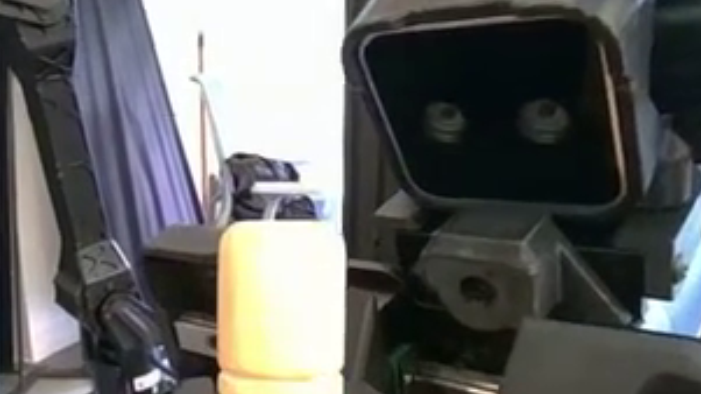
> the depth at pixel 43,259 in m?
2.80
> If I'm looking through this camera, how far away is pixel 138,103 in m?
2.96
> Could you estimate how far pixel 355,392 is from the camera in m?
0.10
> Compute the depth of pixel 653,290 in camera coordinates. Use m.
0.14
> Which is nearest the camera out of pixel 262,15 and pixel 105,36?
pixel 105,36
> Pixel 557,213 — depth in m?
0.15
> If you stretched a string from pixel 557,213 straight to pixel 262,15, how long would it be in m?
3.47
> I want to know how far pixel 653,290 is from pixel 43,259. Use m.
2.94
